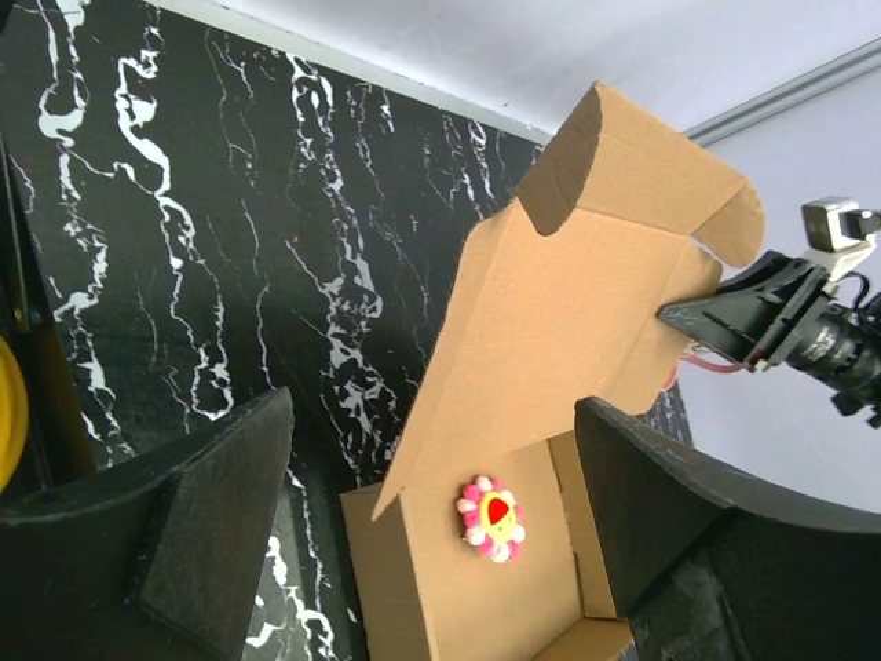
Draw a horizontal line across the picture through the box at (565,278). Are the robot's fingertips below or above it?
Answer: In the picture, the robot's fingertips are below the box at (565,278).
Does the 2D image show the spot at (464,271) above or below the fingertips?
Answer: In the 2D image, the spot at (464,271) is above the fingertips.
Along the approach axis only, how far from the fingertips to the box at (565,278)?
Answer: 0.154 m or so.
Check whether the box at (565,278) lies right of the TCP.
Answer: Yep
